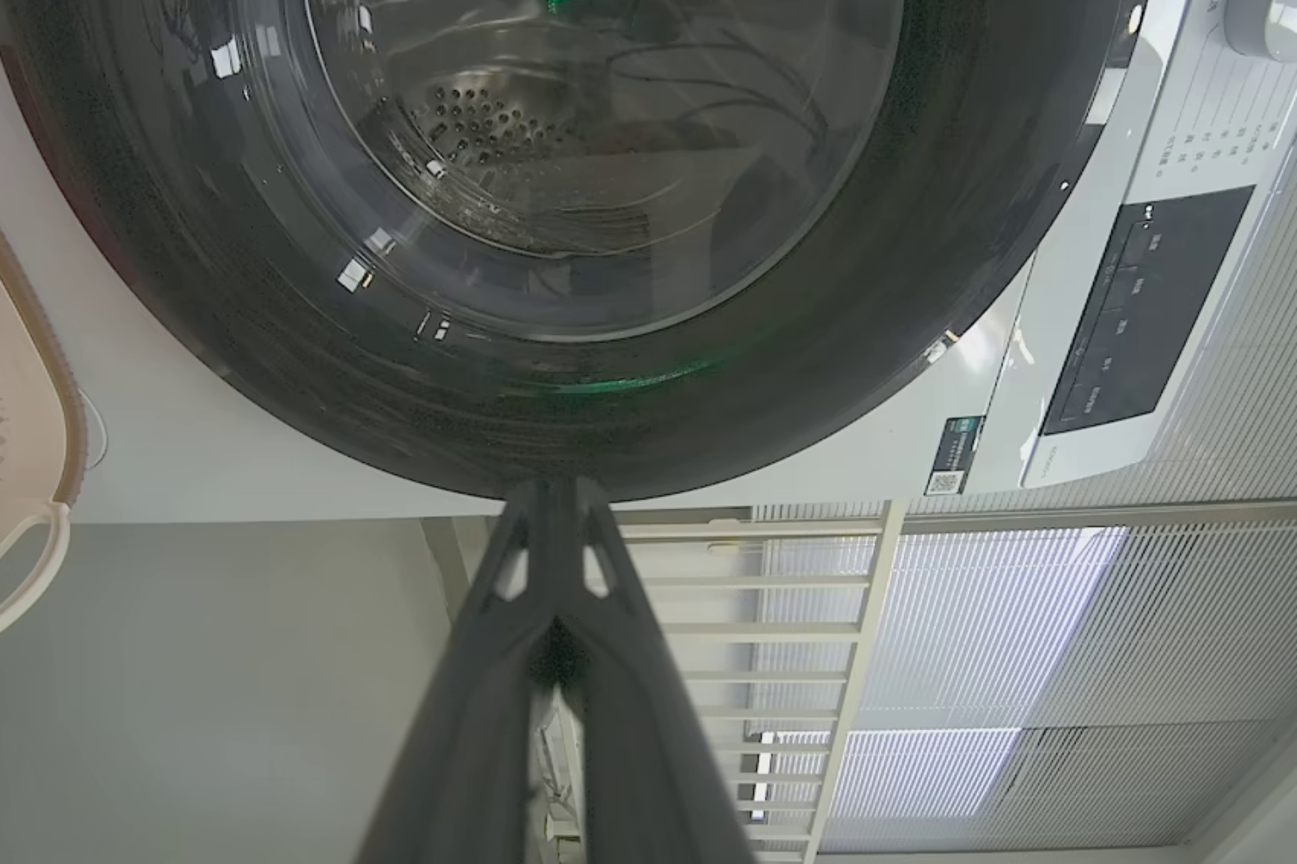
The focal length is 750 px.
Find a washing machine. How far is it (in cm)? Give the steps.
Position in the image: (685, 171)
Edge pixels: (58, 182), (1270, 182)
Span in the image = 1270 − 58 = 1212 px
Physical span ≈ 62.8 cm
Distance from the camera = focal length × physical span / span in the image = 750 × 62.8 / 1212 = 38.9 cm
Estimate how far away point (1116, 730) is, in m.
1.950
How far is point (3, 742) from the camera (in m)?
0.568
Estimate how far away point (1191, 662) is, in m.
1.794
